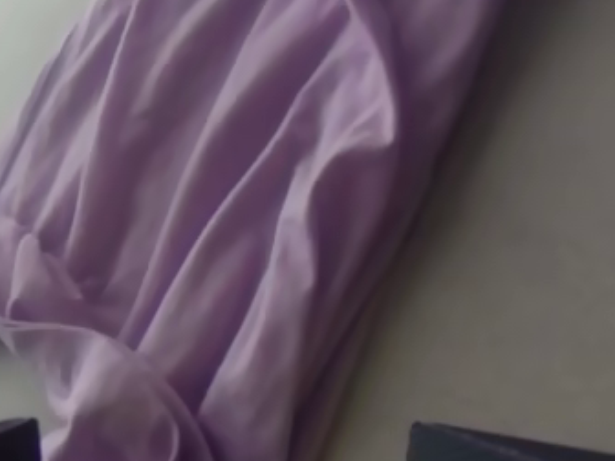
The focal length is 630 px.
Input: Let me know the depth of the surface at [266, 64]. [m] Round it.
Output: 0.24 meters
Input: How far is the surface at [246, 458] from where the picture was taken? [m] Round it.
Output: 0.19 meters
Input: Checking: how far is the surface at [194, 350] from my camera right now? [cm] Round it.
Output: 20 centimeters
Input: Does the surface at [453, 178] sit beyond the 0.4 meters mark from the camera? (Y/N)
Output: N
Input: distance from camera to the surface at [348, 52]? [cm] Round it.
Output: 22 centimeters
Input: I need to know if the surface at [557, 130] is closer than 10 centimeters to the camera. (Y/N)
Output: N
